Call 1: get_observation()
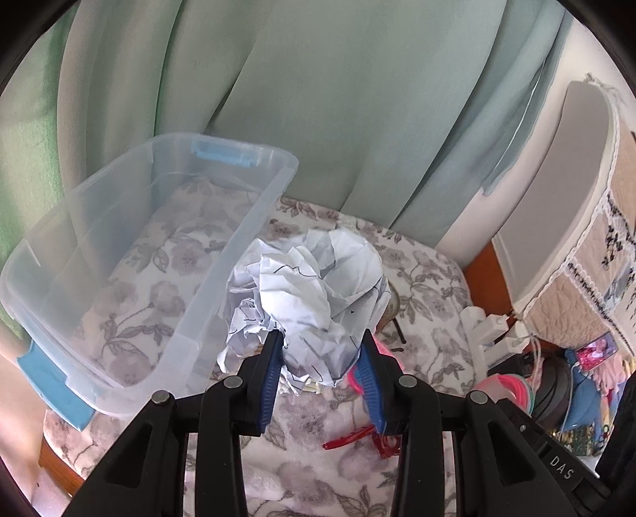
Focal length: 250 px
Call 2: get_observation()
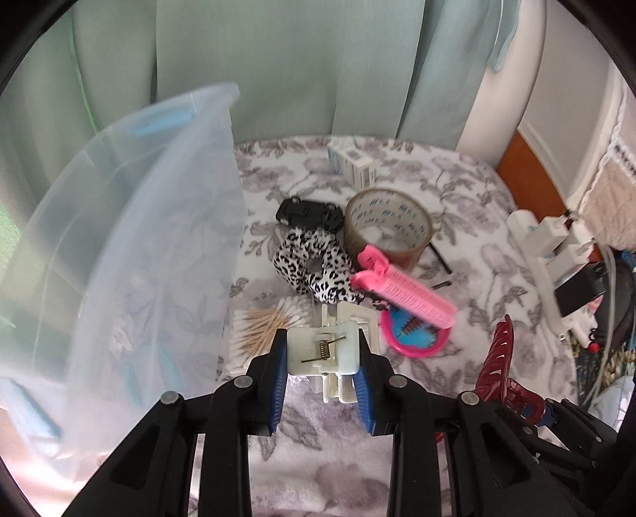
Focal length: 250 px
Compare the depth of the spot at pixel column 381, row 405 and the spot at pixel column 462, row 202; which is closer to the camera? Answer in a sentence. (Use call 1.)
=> Between the spot at pixel column 381, row 405 and the spot at pixel column 462, row 202, the one that comes first in depth is the spot at pixel column 381, row 405.
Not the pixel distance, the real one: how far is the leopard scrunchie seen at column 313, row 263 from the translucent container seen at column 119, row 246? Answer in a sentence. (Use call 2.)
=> The distance separating the leopard scrunchie seen at column 313, row 263 and the translucent container seen at column 119, row 246 is roughly 15.9 cm.
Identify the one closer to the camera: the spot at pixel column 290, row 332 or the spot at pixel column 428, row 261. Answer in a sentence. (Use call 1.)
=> Of the two, the spot at pixel column 290, row 332 and the spot at pixel column 428, row 261, the one nearest the camera is the spot at pixel column 290, row 332.
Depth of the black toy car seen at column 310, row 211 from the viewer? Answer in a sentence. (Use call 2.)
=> Relative to the camera, the black toy car seen at column 310, row 211 sits at a depth of 25.9 cm.
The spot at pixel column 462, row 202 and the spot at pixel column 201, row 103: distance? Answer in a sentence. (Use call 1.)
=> A string stretched from the spot at pixel column 462, row 202 to the spot at pixel column 201, row 103 would measure 51.7 cm.
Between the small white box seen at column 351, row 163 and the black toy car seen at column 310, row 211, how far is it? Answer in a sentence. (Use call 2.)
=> The distance from the black toy car seen at column 310, row 211 to the small white box seen at column 351, row 163 is 8.2 cm.
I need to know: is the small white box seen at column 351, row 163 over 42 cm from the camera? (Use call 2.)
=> no
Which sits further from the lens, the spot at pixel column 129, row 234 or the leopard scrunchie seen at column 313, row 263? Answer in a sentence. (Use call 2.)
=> Of the leopard scrunchie seen at column 313, row 263 and the spot at pixel column 129, row 234, the camera is farther from the leopard scrunchie seen at column 313, row 263.
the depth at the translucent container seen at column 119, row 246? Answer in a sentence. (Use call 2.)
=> The translucent container seen at column 119, row 246 is at a depth of 7.1 cm.
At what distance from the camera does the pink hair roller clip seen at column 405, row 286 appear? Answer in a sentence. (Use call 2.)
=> The pink hair roller clip seen at column 405, row 286 is at a depth of 18.9 cm.
